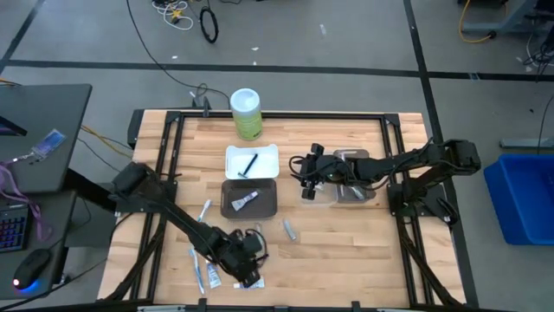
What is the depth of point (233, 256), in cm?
72.4
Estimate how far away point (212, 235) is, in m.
0.71
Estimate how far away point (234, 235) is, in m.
0.89
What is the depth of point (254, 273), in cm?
79.7
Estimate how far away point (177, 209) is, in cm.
67.2
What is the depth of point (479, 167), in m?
0.67
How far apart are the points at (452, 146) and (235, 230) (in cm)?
67.0
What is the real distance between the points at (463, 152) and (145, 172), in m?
0.79
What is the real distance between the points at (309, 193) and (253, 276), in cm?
29.4
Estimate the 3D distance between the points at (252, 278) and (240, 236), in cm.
14.0
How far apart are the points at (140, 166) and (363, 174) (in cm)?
58.9
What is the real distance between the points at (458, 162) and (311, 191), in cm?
40.5
